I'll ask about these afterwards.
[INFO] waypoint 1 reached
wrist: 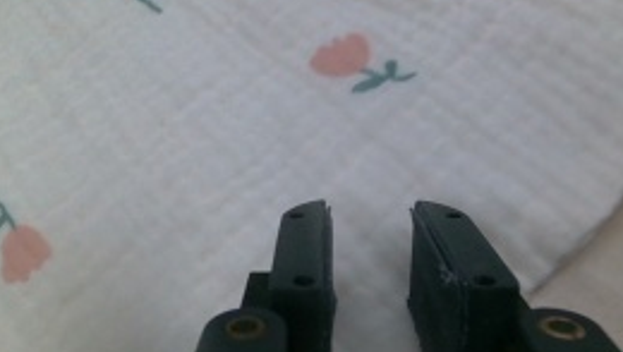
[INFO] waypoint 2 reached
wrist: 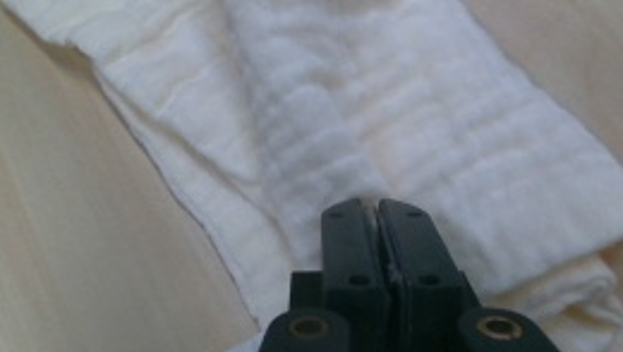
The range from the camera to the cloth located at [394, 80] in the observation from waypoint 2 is 12.2 centimeters.
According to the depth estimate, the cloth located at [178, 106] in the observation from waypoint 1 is 17.4 centimeters from the camera.
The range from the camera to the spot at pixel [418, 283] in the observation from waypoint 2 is 7.2 centimeters.
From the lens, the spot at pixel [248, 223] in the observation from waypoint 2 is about 10.7 centimeters away.
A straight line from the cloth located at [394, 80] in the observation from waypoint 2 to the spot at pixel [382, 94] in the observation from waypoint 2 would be 0.5 centimeters long.
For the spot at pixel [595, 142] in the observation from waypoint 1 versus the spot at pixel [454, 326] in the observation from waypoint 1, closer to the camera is the spot at pixel [454, 326] in the observation from waypoint 1.
